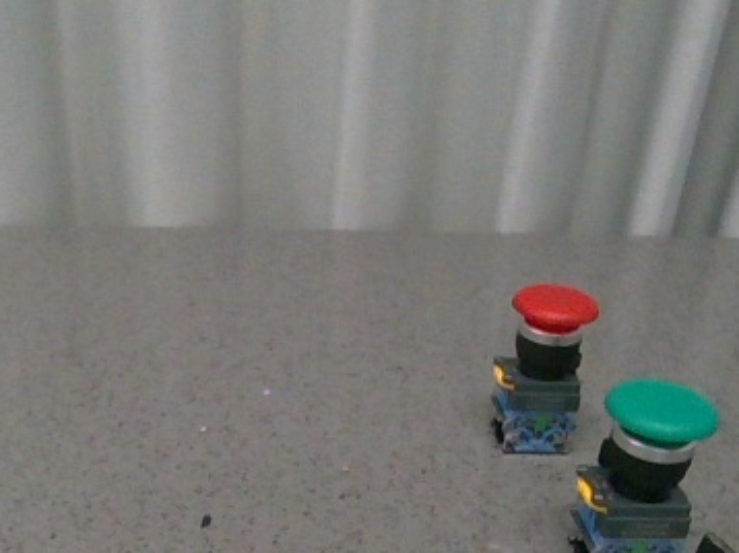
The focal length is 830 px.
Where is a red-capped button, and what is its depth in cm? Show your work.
Position in the image: (560, 310)
Endpoints: (517, 309), (597, 309)
Size in pixels = 597 − 517 = 80 px
Physical size ≈ 3.5 cm
Depth = focal length × physical size / size in pixels = 830 × 3.5 / 80 = 36.3 cm
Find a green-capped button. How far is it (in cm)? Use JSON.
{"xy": [665, 413], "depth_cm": 29.3}
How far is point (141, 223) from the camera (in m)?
0.72
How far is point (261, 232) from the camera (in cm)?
72.2
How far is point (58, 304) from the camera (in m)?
0.57
